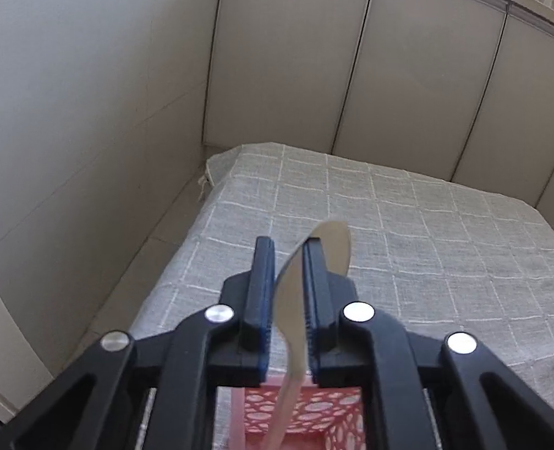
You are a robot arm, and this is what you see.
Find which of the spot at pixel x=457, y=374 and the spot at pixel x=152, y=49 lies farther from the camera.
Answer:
spot at pixel x=152, y=49
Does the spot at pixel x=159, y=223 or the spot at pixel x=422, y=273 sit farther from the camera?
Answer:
spot at pixel x=159, y=223
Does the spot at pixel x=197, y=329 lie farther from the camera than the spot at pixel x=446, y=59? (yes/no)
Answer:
no
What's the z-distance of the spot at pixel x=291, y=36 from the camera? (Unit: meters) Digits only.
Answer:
0.753
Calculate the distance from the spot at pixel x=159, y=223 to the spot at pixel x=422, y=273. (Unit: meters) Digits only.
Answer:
0.617
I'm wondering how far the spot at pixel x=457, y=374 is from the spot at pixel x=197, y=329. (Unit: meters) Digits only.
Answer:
0.052
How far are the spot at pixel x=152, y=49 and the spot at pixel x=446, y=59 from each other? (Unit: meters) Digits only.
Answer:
0.707
